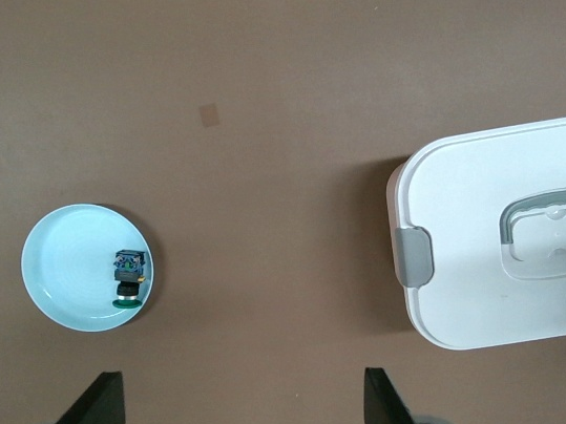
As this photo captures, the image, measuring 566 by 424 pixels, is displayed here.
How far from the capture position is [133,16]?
0.54 m

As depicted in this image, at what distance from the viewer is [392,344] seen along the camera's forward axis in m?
0.61

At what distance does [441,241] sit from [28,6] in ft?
1.95

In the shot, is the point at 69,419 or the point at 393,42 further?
the point at 393,42

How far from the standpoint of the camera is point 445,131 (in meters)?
0.57

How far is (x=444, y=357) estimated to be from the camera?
61.4cm

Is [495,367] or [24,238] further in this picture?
[495,367]

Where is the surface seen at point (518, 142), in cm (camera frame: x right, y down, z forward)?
(24.2, -7.2, 42.5)

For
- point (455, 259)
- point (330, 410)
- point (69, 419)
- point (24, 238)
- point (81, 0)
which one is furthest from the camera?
point (330, 410)

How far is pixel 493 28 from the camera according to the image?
22.06 inches

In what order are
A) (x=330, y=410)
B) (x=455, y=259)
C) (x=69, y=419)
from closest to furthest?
(x=69, y=419) → (x=455, y=259) → (x=330, y=410)

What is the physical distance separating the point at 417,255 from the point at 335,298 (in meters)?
0.19

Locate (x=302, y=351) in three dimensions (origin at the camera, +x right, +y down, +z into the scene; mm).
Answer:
(29, 208, 604)

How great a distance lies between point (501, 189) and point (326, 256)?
0.806 feet

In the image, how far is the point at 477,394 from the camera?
623 mm

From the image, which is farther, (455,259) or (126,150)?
(126,150)

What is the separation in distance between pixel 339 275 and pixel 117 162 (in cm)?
35.4

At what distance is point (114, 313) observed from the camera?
0.58 meters

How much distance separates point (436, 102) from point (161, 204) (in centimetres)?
40.8

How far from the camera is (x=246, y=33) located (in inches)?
21.54

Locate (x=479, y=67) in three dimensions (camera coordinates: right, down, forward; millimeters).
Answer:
(268, -197, 566)

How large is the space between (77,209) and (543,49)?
0.68 metres

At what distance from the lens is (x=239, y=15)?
0.54m
